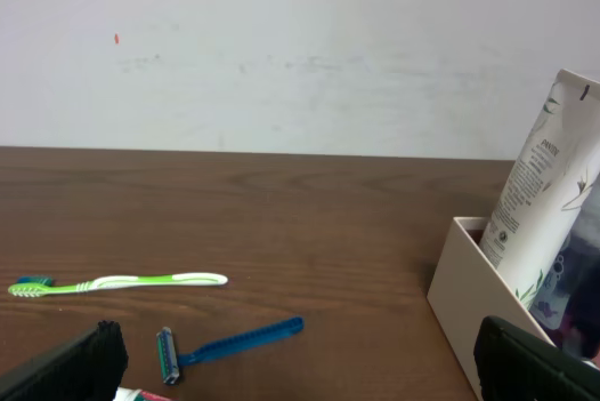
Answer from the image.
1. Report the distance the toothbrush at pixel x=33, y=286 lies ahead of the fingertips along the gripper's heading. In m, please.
roughly 0.193 m
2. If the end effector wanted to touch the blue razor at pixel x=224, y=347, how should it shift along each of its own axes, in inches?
left by 2.1 in, down by 6.1 in, forward by 5.5 in
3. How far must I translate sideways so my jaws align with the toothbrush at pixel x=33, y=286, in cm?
left by 23.2 cm
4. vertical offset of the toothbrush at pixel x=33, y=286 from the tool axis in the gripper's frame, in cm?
down by 13.7 cm
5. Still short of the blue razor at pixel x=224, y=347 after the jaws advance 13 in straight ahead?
no
